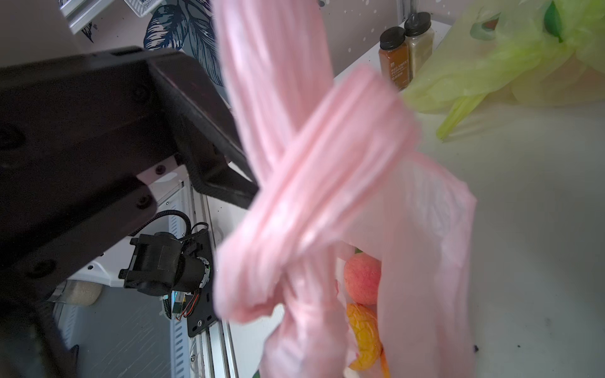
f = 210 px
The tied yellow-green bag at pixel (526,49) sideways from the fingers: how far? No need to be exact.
23 centimeters right, roughly.

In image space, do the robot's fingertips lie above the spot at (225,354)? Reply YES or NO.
YES.

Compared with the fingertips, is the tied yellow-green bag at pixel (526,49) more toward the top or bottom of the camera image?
The tied yellow-green bag at pixel (526,49) is nearer the top of the camera image than the fingertips.

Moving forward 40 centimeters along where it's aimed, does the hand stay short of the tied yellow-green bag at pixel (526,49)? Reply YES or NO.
NO

